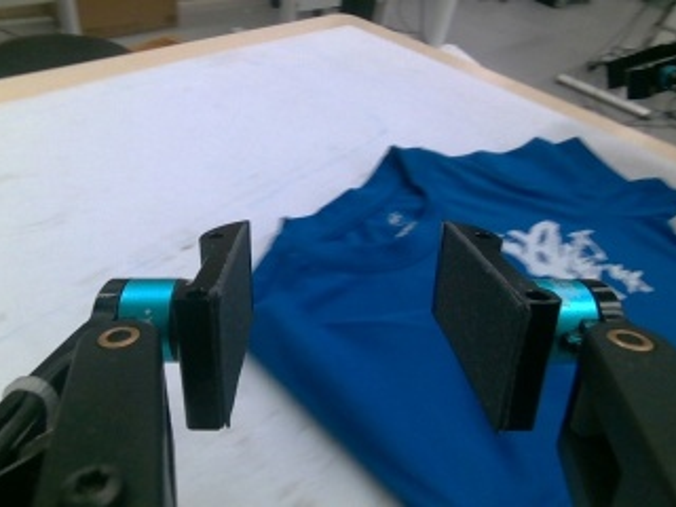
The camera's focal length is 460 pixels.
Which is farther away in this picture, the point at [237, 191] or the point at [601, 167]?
the point at [601, 167]

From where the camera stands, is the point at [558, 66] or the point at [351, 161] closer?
the point at [351, 161]

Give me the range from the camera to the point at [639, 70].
0.361 meters

